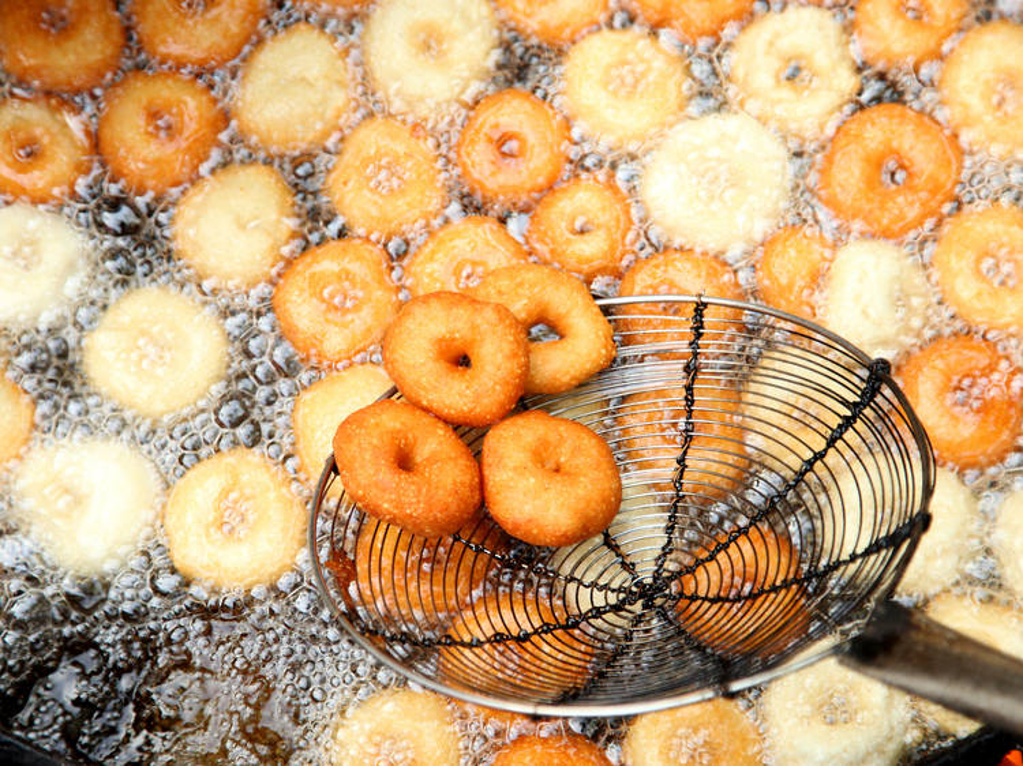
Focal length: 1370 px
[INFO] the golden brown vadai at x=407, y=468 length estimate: 0.063 metres
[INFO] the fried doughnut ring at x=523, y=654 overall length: 0.062 metres
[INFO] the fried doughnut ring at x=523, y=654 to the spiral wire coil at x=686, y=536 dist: 0.088 metres
